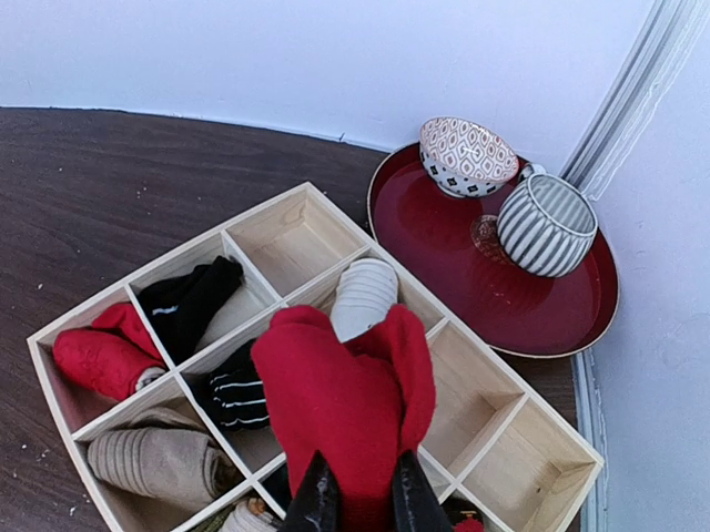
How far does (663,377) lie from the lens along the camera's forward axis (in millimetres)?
265

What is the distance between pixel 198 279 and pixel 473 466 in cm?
23.4

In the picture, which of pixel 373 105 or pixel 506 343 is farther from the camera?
pixel 373 105

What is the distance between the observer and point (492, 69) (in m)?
0.376

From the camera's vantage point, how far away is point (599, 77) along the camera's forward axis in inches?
13.93

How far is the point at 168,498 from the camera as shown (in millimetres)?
173

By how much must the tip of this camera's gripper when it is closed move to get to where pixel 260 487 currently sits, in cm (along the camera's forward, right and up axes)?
(8.7, -5.7, -7.0)

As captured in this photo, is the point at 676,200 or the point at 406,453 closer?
the point at 406,453

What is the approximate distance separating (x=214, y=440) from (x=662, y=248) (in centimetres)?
43.1

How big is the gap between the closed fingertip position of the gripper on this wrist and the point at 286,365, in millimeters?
35

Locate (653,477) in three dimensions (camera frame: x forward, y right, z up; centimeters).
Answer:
(23.3, 26.9, -19.6)

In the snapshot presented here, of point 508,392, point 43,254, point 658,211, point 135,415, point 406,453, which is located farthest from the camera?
point 658,211

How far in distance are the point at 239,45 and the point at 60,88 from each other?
32.5cm

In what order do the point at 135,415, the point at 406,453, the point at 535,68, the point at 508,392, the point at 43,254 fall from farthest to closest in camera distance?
1. the point at 535,68
2. the point at 43,254
3. the point at 508,392
4. the point at 135,415
5. the point at 406,453

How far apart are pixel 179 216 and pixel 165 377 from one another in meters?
0.192

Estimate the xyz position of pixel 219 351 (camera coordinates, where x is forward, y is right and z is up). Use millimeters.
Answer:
(229, -92, -57)

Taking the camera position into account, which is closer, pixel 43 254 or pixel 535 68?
pixel 43 254

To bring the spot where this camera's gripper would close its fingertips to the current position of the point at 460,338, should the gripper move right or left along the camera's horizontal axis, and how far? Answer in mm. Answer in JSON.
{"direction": "right", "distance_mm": 73}

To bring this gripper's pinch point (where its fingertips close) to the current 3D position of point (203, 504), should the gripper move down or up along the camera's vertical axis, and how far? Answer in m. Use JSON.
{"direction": "down", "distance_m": 0.084}

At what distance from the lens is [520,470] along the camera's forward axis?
24.6cm

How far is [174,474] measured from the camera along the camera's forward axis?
0.572 feet

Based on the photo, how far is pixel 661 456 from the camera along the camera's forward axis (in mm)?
234

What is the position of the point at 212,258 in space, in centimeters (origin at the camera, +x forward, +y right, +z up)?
(28.5, -11.8, 0.4)

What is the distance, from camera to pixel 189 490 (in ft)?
0.569

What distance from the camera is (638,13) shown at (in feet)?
0.913

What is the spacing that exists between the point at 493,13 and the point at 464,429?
405mm

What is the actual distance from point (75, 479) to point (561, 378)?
1.360 feet
